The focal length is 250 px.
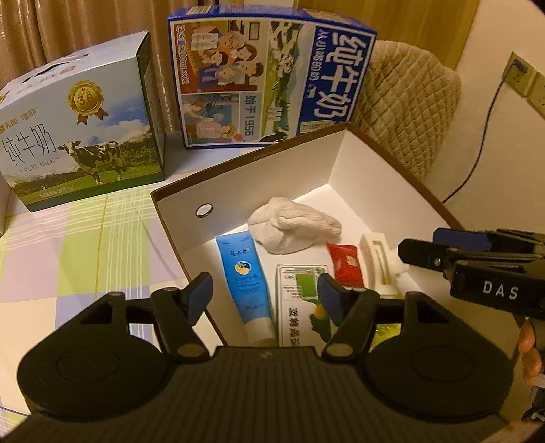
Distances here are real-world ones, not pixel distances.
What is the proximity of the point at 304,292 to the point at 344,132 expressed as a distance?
19.7 cm

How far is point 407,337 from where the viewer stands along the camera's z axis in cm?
5.9

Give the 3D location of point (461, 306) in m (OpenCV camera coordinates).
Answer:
(0.231, 0.107, 0.220)

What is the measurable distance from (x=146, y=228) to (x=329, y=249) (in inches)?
9.28

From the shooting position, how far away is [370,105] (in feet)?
1.426

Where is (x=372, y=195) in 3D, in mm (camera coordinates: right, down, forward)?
(136, -26, 306)

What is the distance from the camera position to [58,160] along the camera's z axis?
0.834 ft

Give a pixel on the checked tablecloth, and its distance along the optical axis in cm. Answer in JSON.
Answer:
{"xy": [74, 245], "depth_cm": 27.8}

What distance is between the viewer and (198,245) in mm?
297

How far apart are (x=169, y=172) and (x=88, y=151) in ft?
0.438

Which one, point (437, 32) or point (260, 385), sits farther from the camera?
point (437, 32)

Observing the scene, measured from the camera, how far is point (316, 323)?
0.227m

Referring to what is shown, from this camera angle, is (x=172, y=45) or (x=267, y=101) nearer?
(x=172, y=45)

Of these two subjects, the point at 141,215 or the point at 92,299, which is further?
the point at 141,215

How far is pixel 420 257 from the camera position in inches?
5.88

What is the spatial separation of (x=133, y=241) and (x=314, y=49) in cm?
34.5

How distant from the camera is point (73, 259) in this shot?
267 mm

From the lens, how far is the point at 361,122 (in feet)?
1.490
